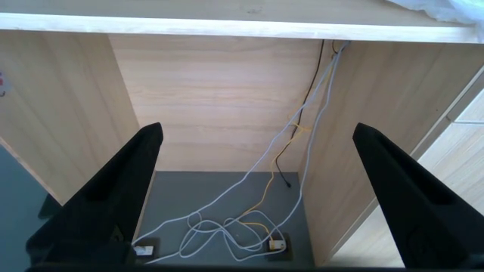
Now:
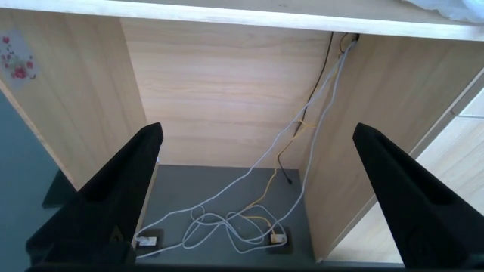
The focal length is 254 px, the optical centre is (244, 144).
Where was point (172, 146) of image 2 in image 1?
[167, 153]
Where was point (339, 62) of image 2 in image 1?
[332, 63]
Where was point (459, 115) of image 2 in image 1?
[455, 122]
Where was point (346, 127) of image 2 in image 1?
[343, 129]
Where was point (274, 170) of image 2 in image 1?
[272, 174]
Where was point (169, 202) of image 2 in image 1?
[166, 209]
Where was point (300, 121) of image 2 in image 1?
[296, 124]
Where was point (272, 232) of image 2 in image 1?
[270, 238]
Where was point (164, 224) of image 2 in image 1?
[160, 233]
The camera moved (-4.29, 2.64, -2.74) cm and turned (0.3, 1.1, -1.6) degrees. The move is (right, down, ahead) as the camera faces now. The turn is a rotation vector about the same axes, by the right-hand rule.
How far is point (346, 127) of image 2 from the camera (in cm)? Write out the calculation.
Same point in image 1: (343, 129)
Lens distortion: small
With the camera's turn undone = (343, 129) rotated by (-0.3, -1.1, 1.6) degrees = (338, 133)
Shift in x = 338 - 346 = -8 px, too small to triangulate
Estimated depth ~ 88.3 cm
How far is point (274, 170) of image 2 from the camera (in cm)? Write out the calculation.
Same point in image 1: (272, 174)
Lens distortion: small
With the camera's turn undone = (272, 174) rotated by (-0.3, -1.1, 1.6) degrees = (266, 176)
Shift in x = 266 - 274 = -8 px, too small to triangulate
Estimated depth ~ 137.8 cm
